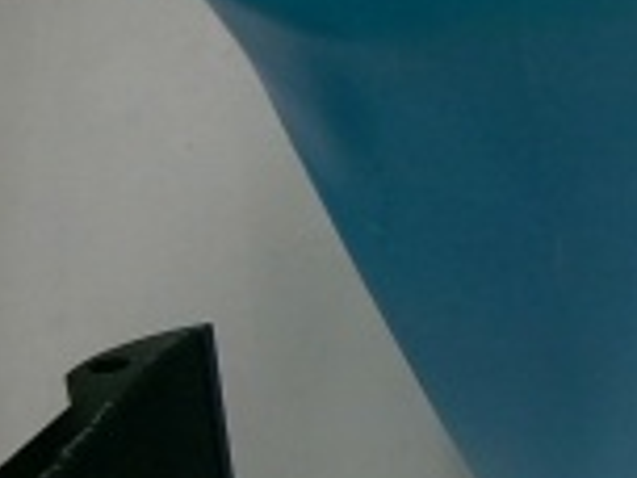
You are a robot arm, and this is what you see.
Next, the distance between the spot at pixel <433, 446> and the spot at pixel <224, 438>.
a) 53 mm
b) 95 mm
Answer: b
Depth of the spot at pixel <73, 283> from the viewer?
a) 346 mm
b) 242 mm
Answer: b
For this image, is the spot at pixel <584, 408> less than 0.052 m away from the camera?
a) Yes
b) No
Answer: b
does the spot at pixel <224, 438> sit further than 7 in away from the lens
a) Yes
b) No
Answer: b
